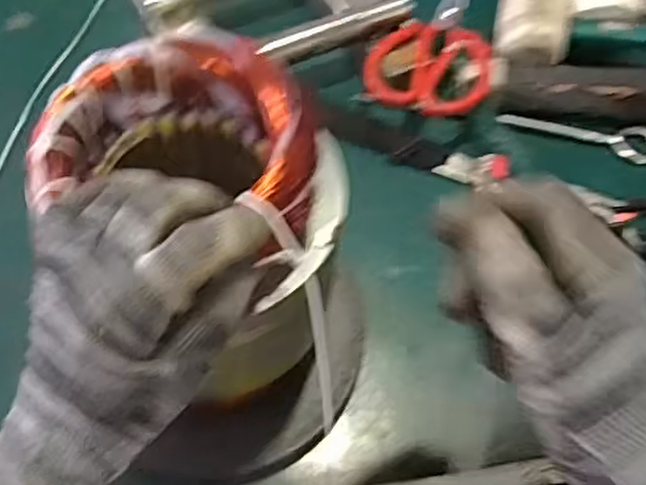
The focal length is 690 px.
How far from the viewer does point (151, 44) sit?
1.117 feet

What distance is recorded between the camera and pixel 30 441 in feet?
0.809

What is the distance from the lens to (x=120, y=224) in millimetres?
253

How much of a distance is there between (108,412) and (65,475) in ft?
0.108

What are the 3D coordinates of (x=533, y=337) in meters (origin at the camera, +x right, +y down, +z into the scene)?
(0.073, 0.035, 0.255)

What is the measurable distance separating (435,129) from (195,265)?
34.0cm

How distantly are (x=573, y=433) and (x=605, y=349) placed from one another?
0.104 ft

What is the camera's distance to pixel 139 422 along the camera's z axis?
0.254 meters

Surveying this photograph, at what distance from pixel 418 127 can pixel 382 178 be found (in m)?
0.046

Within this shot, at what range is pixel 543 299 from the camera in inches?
10.20

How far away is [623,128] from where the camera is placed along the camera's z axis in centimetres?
54.9

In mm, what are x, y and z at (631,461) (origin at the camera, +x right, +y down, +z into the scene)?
(108, 79, 254)

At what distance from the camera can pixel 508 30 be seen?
56.3 cm

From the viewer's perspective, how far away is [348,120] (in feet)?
1.783

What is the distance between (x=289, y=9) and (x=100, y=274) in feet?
1.423

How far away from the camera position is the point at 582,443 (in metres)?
0.254

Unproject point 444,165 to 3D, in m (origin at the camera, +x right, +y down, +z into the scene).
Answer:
(0.084, -0.052, 0.533)
